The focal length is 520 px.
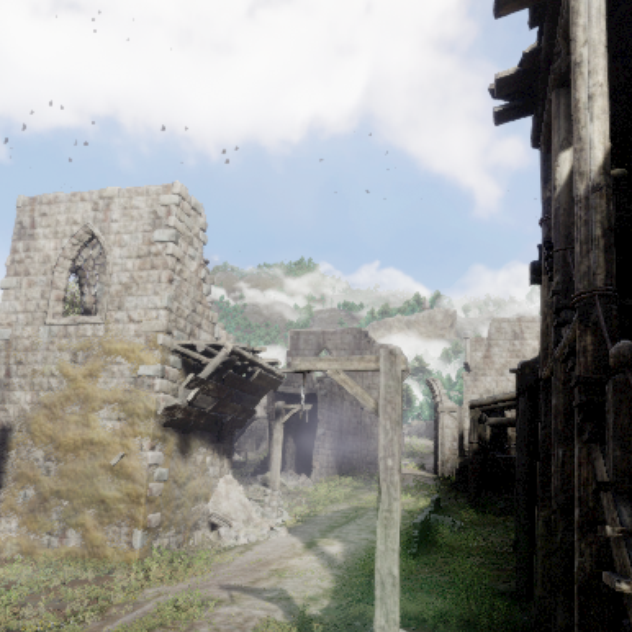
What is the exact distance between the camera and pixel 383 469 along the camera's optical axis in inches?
258

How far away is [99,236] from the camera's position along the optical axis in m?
16.9

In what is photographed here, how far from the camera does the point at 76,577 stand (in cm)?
1262

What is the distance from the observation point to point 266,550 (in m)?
15.0

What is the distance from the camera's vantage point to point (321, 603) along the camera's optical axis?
10.8 m

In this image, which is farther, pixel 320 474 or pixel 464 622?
pixel 320 474

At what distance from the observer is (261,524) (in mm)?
18053

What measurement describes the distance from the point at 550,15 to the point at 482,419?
798 inches

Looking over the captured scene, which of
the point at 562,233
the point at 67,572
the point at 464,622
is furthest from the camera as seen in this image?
the point at 67,572

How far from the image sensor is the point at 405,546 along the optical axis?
16795mm

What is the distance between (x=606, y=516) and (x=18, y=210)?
63.2 ft

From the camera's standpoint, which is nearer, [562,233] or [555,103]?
[562,233]

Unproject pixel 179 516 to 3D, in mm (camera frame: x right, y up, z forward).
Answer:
(-4237, -6273, 15885)

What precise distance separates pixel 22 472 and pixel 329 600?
10.0m

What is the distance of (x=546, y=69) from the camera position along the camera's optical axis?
9839 millimetres

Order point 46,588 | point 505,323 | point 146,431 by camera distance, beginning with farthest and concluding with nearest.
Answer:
point 505,323 → point 146,431 → point 46,588

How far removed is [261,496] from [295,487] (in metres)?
3.46

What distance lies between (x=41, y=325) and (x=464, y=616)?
14.4 metres

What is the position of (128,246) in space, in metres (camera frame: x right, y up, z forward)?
(-5.82, 2.10, 16.56)

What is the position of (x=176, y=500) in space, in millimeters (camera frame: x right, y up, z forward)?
(-4288, -5700, 15740)

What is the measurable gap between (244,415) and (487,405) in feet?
38.4

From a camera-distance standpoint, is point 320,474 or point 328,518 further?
point 320,474

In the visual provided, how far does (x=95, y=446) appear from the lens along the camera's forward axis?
48.9 ft
